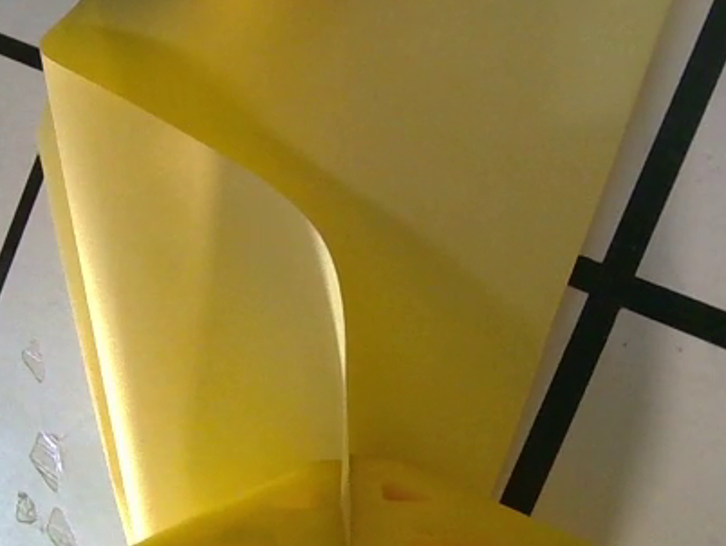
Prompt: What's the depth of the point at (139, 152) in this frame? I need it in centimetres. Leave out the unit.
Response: 12

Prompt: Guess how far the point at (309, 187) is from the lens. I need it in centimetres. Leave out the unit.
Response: 10

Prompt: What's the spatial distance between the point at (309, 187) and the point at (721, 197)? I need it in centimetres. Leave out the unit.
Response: 5

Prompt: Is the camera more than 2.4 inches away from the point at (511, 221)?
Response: Yep

